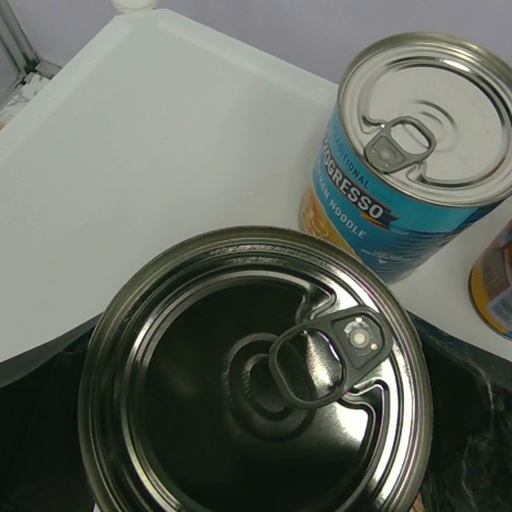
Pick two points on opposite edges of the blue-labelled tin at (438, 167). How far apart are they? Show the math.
Real span ≈ 7.3 cm
Opposite edges: (337, 104), (496, 203)
Span in pixels = sqrt((496 - 337)^2 + (203 - 104)^2) = 187 px
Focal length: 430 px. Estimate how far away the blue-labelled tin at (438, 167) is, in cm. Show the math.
Depth = focal length * real span / span in pixels = 430 * 7.3 / 187 = 16.8 cm
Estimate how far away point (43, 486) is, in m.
0.08
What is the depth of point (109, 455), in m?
0.09
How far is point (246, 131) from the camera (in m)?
0.29
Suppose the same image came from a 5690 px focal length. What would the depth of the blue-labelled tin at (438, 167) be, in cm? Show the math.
Depth = focal length * real span / span in pixels = 5690 * 7.3 / 187 = 222.1 cm
